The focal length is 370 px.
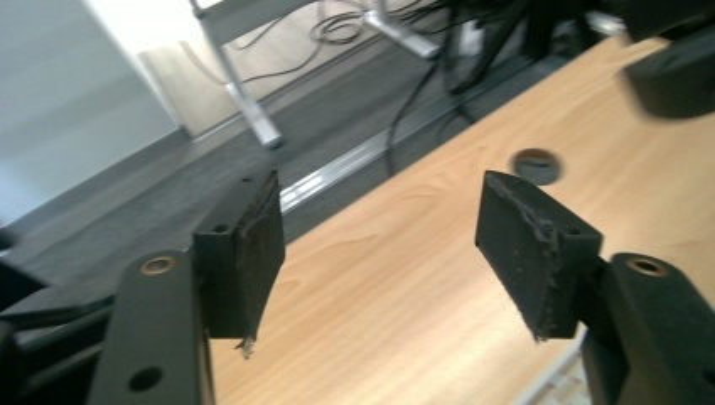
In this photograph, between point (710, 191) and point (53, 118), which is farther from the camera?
point (53, 118)

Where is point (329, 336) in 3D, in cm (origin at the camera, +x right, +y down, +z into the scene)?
(-2.3, 11.2, 30.6)

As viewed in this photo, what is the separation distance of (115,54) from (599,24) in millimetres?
1554

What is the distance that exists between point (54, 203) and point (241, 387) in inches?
56.48

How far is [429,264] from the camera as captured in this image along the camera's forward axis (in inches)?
12.89

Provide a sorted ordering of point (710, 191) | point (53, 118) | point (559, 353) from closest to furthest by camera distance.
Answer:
point (559, 353) < point (710, 191) < point (53, 118)

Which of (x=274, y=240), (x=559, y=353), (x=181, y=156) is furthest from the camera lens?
(x=181, y=156)

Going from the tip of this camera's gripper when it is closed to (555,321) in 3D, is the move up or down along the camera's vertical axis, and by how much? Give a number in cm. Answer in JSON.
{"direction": "down", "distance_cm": 2.4}

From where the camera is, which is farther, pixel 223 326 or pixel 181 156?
pixel 181 156

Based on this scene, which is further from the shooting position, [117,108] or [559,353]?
[117,108]

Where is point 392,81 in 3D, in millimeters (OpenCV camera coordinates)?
(140, -493, 1492)

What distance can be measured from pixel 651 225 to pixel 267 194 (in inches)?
13.74

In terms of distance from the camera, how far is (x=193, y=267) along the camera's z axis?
2.89 inches

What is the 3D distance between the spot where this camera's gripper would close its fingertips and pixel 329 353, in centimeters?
22.4

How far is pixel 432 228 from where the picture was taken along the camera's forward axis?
0.347 m

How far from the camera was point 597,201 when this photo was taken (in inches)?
13.04

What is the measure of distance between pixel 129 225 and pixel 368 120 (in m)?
0.931

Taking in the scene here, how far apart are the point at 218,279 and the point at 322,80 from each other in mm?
1602

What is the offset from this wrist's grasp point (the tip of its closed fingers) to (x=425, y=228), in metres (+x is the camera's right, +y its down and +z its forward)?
(0.055, 0.023, 0.237)

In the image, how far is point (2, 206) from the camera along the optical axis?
1.222 meters

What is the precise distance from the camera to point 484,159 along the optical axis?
0.383 metres

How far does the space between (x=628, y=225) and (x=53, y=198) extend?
1650 millimetres

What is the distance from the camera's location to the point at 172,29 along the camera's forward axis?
2042mm

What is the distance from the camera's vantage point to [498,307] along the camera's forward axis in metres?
0.294

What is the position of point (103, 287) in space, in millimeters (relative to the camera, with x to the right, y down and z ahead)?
(-800, 267, 1144)

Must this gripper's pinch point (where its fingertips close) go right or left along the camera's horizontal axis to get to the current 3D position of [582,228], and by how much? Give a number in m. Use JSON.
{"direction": "right", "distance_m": 0.036}

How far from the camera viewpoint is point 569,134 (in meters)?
0.381
